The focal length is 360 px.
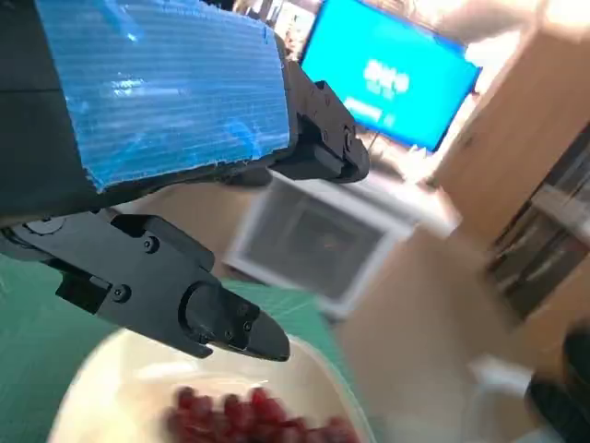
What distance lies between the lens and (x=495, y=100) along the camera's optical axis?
3331 mm

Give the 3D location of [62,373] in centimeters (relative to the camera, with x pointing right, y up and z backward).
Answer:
(-19.4, -12.6, -30.1)

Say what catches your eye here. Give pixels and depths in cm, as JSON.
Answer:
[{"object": "grapes", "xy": [250, 416], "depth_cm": 26.8}, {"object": "plate", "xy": [112, 370], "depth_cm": 26.3}]

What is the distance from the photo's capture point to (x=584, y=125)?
276.1 cm

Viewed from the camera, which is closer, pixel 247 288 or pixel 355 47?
pixel 247 288

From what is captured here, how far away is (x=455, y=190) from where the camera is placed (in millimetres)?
3607

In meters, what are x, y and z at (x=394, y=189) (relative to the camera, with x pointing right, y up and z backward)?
(0.325, 0.110, -1.170)

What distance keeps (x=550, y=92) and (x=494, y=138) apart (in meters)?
0.538

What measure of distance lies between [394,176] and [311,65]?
47.8 centimetres

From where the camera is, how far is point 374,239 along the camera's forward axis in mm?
1517

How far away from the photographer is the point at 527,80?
311.7cm

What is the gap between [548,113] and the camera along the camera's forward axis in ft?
9.730

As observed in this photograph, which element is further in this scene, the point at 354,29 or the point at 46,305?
the point at 354,29

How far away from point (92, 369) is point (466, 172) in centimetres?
380.1

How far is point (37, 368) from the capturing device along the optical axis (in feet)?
0.968

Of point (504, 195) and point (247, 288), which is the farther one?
point (504, 195)

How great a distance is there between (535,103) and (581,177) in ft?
2.449

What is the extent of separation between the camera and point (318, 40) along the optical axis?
113.7 cm
